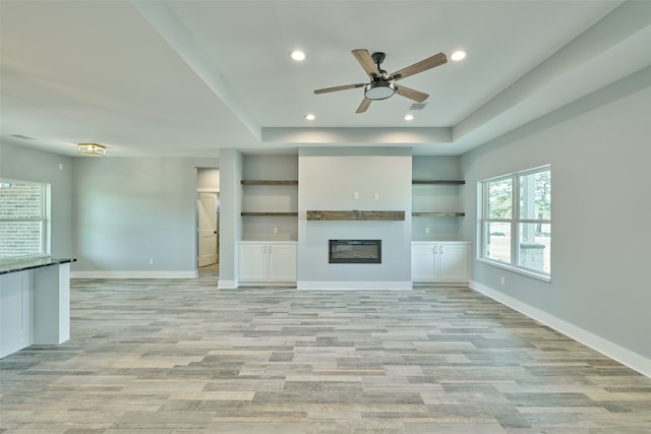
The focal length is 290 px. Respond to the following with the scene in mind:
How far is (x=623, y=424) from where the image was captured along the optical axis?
6.30ft

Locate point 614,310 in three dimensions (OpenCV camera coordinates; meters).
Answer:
(2.82, 0.91, 2.79)

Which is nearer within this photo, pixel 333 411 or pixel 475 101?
pixel 333 411

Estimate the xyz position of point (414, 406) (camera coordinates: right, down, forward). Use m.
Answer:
(0.65, 1.39, 2.10)

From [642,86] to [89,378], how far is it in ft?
17.9

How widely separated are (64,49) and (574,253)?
17.1 feet

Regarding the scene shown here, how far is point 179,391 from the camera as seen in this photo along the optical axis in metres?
2.27

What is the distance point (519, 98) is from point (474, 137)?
1.50m

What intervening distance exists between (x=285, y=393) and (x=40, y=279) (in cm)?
296

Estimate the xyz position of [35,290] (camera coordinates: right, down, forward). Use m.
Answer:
(-3.13, 0.79, 3.09)

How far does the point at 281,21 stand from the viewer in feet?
7.43

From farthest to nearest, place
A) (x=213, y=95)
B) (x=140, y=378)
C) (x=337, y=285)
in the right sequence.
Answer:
(x=337, y=285) > (x=213, y=95) > (x=140, y=378)

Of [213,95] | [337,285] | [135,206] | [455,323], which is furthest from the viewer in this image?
[135,206]

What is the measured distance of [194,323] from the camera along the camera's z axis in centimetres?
376

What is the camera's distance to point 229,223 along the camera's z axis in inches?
221

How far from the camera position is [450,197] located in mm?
6180

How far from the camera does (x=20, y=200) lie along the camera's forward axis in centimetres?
550

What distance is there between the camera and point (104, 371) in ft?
8.44

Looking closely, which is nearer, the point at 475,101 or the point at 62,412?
the point at 62,412

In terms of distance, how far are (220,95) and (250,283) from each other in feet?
12.4

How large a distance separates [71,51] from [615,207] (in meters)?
4.96

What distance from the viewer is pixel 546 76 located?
2.85 metres

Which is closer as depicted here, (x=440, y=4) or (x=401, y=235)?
(x=440, y=4)
